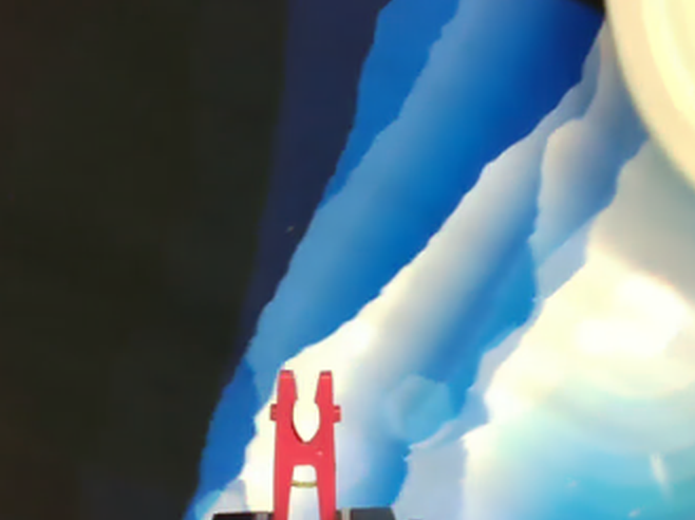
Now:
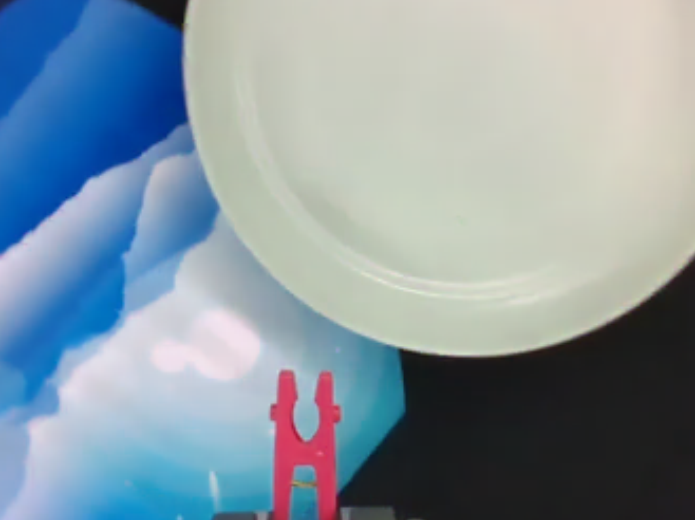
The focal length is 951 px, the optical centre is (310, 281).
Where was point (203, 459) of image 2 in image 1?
[642, 445]
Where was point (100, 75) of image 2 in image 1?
[484, 57]
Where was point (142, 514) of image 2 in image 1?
[590, 516]
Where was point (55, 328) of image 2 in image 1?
[472, 330]
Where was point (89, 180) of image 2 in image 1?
[486, 167]
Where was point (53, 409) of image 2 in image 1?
[483, 417]
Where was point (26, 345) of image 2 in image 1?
[446, 354]
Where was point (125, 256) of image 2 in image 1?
[531, 238]
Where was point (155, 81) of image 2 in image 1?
[540, 52]
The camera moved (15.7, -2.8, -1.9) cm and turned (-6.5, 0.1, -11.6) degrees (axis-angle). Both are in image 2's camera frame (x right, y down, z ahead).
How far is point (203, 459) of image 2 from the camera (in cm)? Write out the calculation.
In image 1: (642, 445)
Lens distortion: small
Corrected for the turn = (642, 445) rotated by (6.5, -0.1, 11.6) degrees = (606, 398)
Disparity in x = 606 - 203 = 403 px
Pixels from centre = 606 - 310 = 296 px
Depth = (focal length * move right - pixels from centre * move ahead) / disparity = (951 * 15.7 - 296 * (-1.9)) / 403 = (14930.7 - (-562.4)) / 403 = 15493.1 / 403 = 38.4 cm
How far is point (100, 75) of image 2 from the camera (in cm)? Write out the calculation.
In image 1: (484, 57)
Lens distortion: small
Corrected for the turn = (484, 57) rotated by (6.5, -0.1, 11.6) degrees = (542, -18)
Disparity in x = 542 - 100 = 442 px
Pixels from centre = 542 - 310 = 232 px
Depth = (focal length * move right - pixels from centre * move ahead) / disparity = (951 * 15.7 - 232 * (-1.9)) / 442 = (14930.7 - (-440.8)) / 442 = 15371.5 / 442 = 34.8 cm
